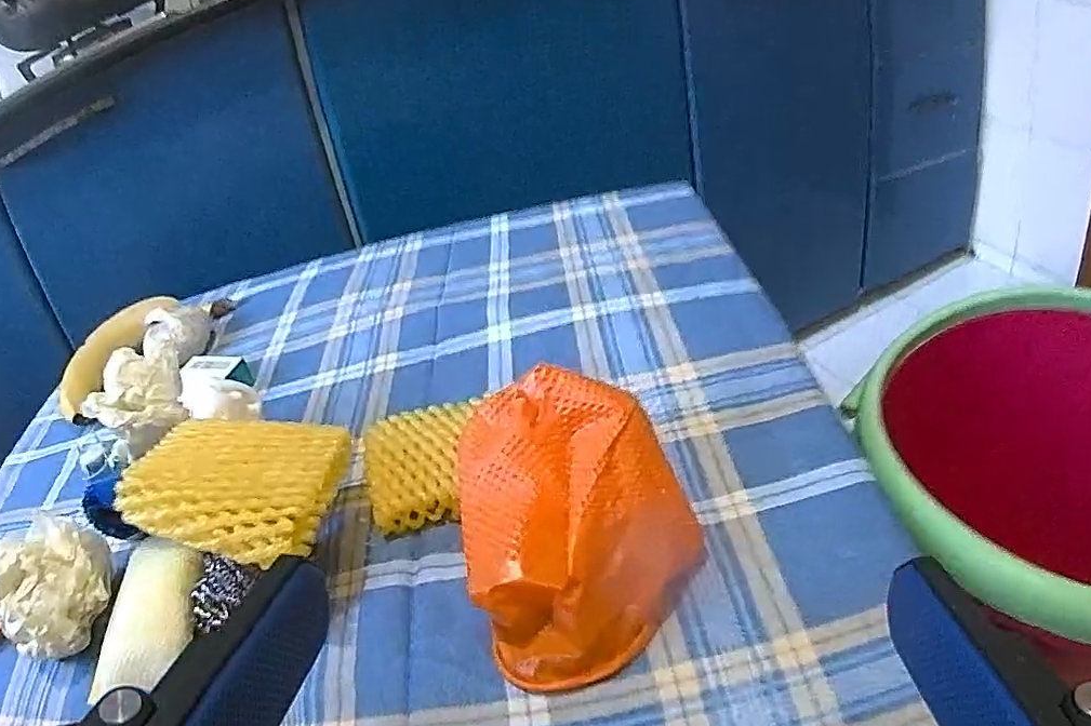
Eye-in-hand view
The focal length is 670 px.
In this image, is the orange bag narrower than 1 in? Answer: no
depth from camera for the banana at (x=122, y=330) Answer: about 16.2 in
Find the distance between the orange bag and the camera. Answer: about 7.9 in
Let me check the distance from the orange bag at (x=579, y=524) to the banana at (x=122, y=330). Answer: about 17.0 in
